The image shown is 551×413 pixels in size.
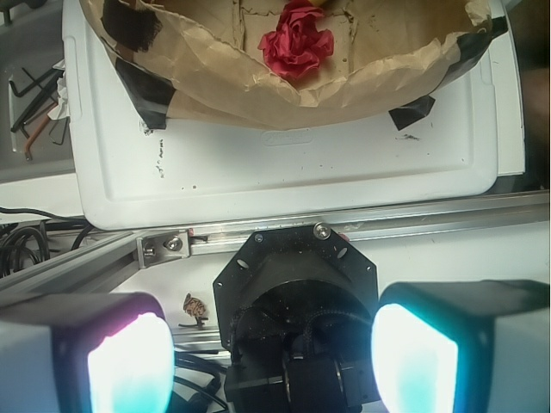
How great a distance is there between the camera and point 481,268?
0.27 metres

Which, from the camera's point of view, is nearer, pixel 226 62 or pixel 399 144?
pixel 226 62

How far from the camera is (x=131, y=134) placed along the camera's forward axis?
26.5 cm

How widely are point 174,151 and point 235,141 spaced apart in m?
0.06

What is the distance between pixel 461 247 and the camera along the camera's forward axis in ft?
0.90

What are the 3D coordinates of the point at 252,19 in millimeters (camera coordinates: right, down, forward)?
(-8, -182, 263)

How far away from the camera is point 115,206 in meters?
0.27

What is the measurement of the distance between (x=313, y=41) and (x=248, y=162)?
0.12 metres

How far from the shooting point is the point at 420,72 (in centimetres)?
13.7

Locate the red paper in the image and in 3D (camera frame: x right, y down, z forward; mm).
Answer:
(297, 38), at (30, -142, 229)

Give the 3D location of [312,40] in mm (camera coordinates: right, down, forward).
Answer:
(44, -145, 235)

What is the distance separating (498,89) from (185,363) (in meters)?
0.43

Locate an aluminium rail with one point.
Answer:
(413, 224)

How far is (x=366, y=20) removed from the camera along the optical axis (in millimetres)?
261

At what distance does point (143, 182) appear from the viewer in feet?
0.87

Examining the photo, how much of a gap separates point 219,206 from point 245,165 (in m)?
0.04

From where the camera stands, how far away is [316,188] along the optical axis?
265 mm

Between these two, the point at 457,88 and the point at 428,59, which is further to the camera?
the point at 457,88
